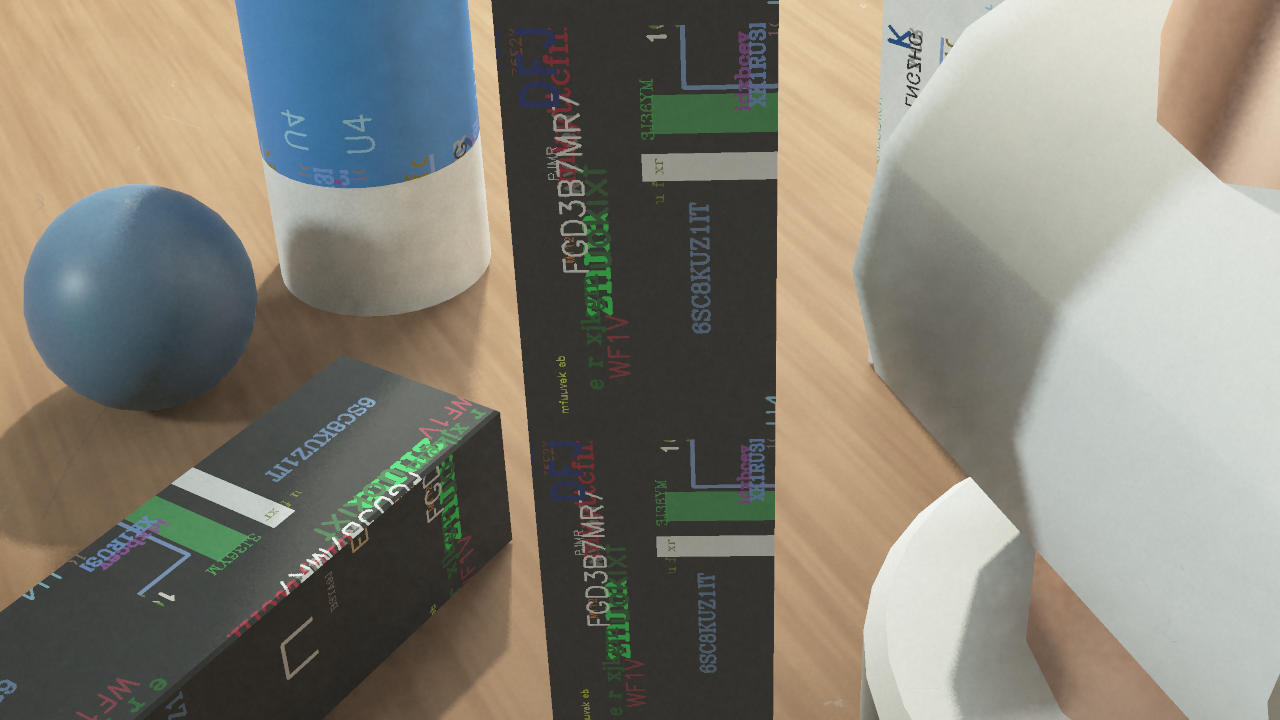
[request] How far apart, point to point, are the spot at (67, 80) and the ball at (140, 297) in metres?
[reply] About 0.231 metres.
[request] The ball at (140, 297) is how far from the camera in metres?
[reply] About 0.436 metres.
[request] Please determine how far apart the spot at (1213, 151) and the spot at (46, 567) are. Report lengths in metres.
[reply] About 0.279 metres.
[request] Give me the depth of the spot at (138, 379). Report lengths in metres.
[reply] About 0.444 metres.
